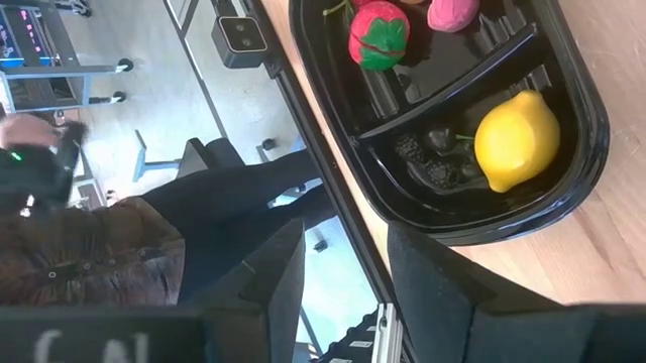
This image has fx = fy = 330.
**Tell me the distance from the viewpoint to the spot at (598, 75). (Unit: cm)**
17.7 centimeters

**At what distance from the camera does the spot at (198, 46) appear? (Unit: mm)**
2127 millimeters

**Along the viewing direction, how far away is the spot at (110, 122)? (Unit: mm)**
3923 millimeters

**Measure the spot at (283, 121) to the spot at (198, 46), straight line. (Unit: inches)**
36.7 inches

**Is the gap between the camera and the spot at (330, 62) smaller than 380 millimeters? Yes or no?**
yes

